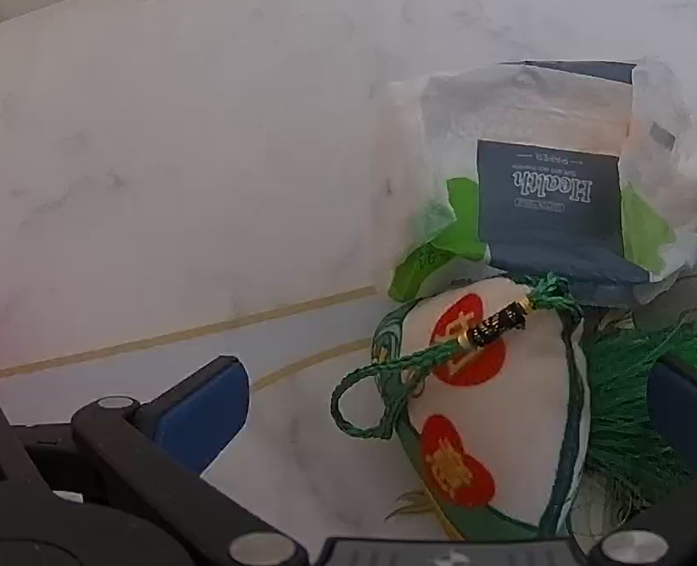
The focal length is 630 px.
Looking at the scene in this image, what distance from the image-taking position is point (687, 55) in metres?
0.277

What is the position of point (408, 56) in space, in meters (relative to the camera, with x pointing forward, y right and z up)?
(0.302, 0.028, 0.113)

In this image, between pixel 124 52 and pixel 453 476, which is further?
pixel 124 52

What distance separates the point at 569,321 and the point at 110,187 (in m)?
0.224

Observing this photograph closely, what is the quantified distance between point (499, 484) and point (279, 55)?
26.2 centimetres

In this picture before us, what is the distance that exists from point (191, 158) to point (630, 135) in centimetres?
19.3

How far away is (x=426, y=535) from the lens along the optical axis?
17.0 cm

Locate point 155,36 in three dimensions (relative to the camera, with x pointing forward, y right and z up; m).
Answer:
(0.352, -0.121, 0.144)

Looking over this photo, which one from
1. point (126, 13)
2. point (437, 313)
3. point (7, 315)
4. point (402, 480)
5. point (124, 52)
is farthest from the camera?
point (126, 13)

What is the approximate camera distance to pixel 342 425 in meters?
0.191

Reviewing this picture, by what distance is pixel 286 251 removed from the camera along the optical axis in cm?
24.0

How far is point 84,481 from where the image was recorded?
0.088m

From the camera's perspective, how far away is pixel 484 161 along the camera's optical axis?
0.160 metres

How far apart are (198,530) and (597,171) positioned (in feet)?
0.448

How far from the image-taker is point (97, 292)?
9.56 inches

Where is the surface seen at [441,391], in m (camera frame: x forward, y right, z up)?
(0.133, 0.019, -0.023)

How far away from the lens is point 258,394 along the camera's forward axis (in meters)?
0.207

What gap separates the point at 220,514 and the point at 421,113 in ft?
0.379

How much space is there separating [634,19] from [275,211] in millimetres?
223

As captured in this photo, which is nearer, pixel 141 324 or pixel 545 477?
pixel 545 477

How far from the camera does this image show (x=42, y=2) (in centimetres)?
100.3

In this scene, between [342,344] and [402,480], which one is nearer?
[402,480]

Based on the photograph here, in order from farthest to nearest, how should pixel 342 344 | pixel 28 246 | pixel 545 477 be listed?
pixel 28 246 → pixel 342 344 → pixel 545 477
